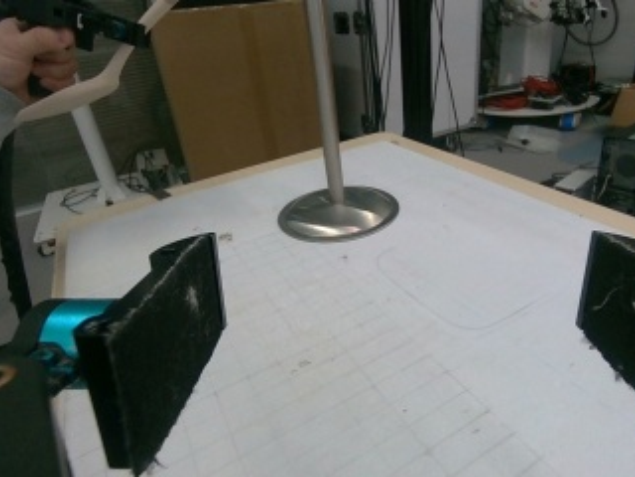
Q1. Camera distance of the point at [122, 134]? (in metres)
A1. The point at [122, 134] sits about 2.51 m away.

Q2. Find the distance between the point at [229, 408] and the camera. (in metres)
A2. 0.29 m, roughly.

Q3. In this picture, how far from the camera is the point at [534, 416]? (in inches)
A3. 10 in from the camera.

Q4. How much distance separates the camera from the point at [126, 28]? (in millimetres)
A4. It's 459 mm away.

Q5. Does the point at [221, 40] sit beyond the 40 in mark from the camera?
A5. Yes.

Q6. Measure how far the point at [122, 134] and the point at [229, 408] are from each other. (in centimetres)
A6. 254 cm

